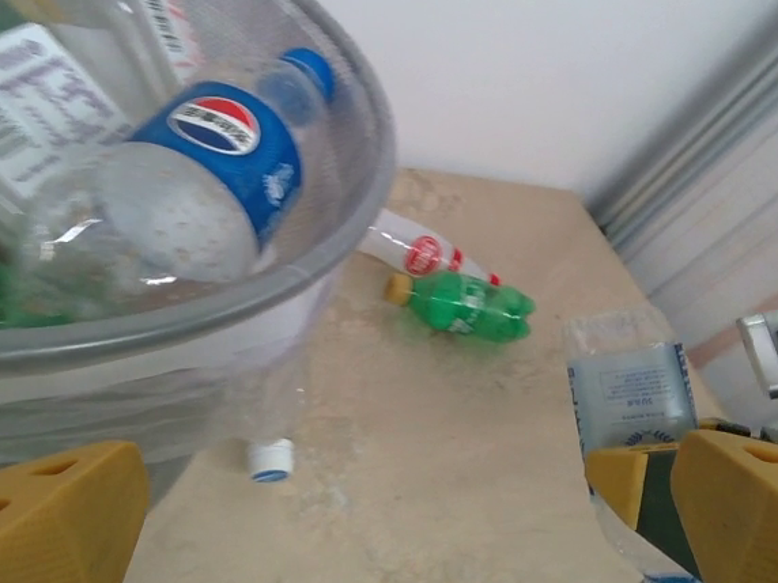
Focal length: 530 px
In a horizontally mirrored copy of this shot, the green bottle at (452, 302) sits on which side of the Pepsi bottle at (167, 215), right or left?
left
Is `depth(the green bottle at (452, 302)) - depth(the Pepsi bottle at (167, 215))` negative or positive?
positive
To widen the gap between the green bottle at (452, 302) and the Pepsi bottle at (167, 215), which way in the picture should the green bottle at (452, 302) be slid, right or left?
right
